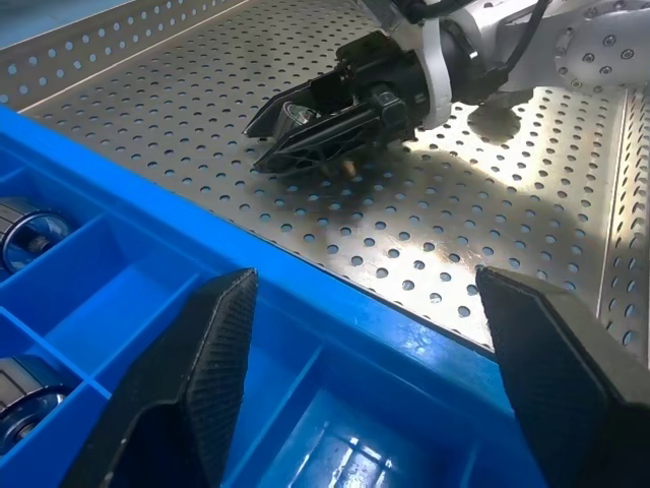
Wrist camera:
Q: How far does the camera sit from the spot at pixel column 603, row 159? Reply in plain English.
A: 11.2 inches or so.
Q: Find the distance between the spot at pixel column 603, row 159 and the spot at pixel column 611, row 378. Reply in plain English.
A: Estimated: 11.3 inches.
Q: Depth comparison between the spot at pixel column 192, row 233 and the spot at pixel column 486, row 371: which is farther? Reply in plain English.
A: The spot at pixel column 192, row 233 is more distant.
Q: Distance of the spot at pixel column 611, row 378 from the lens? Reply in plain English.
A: Maybe 2.4 inches.
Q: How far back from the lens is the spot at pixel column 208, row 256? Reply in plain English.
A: I'd estimate 5.7 inches.
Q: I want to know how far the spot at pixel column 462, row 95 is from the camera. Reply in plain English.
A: Roughly 9.7 inches from the viewpoint.
